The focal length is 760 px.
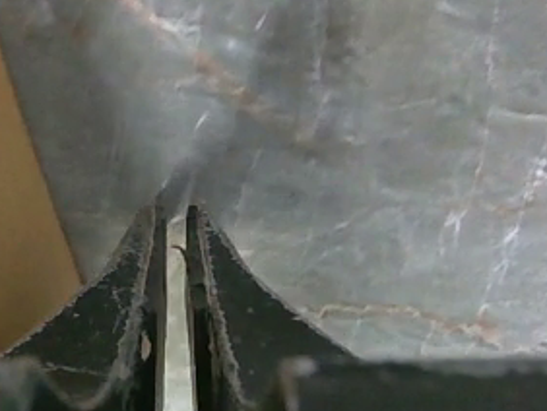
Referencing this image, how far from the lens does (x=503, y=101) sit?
0.15m

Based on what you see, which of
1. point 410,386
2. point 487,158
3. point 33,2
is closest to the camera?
point 410,386

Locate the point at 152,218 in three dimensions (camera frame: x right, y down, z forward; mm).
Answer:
(-22, 2, 139)

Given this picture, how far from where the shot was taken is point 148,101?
0.468ft

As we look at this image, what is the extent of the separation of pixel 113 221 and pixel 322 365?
0.12m

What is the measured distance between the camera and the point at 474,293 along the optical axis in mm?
167

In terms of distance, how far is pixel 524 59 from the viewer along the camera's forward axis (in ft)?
0.47

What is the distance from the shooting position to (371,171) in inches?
6.00

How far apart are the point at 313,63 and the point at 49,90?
5.0 cm

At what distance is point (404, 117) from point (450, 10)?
0.071 feet

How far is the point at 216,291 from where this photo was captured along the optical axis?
0.336ft

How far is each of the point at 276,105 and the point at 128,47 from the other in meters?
0.03

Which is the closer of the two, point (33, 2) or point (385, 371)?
point (385, 371)

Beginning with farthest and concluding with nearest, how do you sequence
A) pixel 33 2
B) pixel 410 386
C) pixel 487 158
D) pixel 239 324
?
pixel 487 158, pixel 33 2, pixel 239 324, pixel 410 386

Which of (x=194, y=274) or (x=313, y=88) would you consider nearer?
(x=194, y=274)

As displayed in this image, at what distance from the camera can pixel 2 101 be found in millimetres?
133

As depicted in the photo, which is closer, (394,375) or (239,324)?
(394,375)

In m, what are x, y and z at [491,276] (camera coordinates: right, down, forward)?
(0.045, 0.014, 0.166)

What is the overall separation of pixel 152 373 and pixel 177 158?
0.256 ft

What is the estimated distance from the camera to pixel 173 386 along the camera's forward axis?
4.07 inches

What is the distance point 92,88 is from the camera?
14.1 centimetres

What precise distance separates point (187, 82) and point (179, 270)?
0.147 ft

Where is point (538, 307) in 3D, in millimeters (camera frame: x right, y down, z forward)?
(55, 21, 170)
